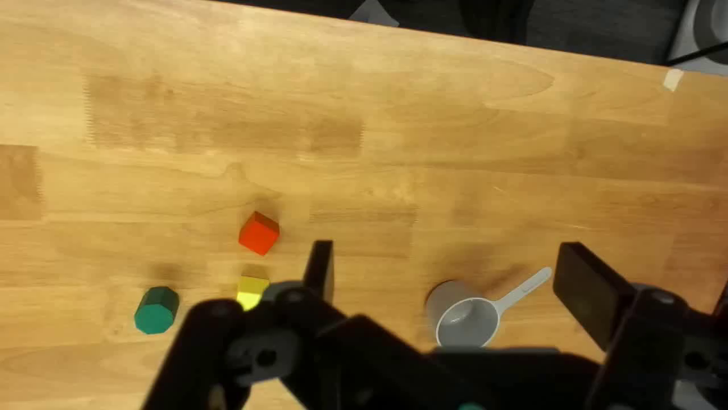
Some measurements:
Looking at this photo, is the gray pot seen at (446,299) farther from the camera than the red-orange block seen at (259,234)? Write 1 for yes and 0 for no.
1
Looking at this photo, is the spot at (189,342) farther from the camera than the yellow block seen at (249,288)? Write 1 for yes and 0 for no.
0
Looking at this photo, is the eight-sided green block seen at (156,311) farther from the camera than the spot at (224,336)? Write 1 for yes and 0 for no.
1
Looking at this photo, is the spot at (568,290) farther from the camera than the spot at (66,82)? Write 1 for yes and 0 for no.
0
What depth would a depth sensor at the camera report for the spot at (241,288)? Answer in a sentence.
Measured from the camera, the spot at (241,288) is 474 mm away.
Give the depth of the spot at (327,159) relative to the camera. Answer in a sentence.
From the lens, the spot at (327,159) is about 466 mm away.
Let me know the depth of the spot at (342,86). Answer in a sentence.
Along the camera's viewing axis, the spot at (342,86) is 442 mm out.
